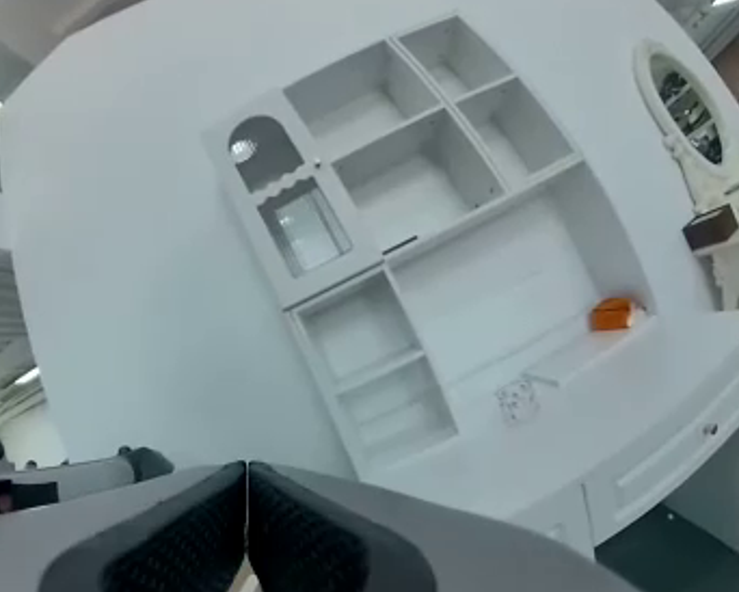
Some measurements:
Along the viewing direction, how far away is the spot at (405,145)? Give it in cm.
The camera is 104.2 cm from the spot at (405,145).
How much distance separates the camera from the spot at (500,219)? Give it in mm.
Maybe 1156 mm.
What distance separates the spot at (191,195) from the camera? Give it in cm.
The spot at (191,195) sits about 110.6 cm away.
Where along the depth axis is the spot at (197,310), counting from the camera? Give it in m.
The depth is 1.062 m.
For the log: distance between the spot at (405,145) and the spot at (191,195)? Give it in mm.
I get 801 mm.
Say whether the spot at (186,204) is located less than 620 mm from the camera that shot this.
No
